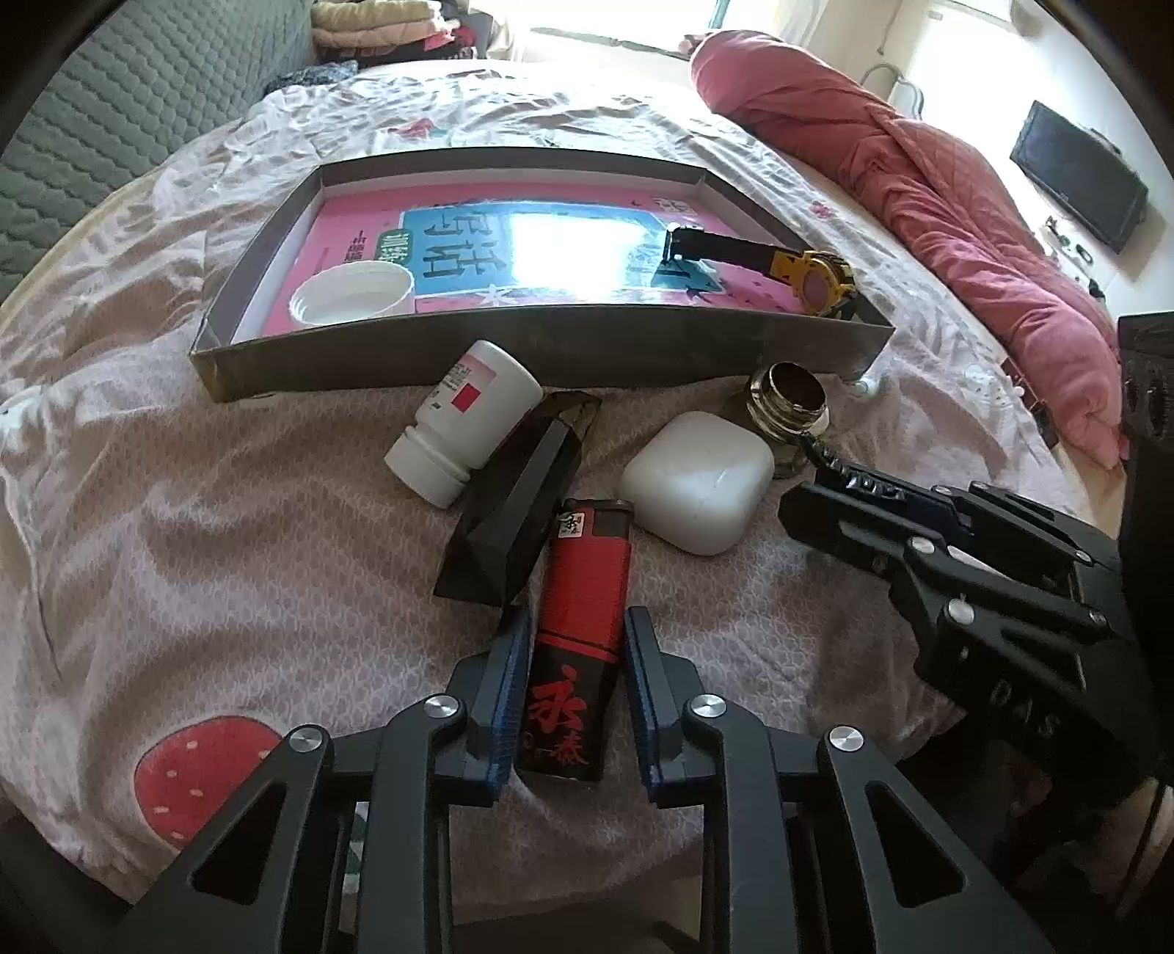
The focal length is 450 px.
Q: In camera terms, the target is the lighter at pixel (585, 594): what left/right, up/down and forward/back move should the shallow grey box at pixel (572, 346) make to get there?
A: Right by 0.4 centimeters, down by 7.7 centimeters, back by 2.8 centimeters
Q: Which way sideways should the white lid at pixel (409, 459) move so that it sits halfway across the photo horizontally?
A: Right
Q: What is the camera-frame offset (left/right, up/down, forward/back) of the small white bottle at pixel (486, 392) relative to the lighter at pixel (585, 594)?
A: Left by 2.8 centimeters, up by 5.5 centimeters, forward by 0.5 centimeters
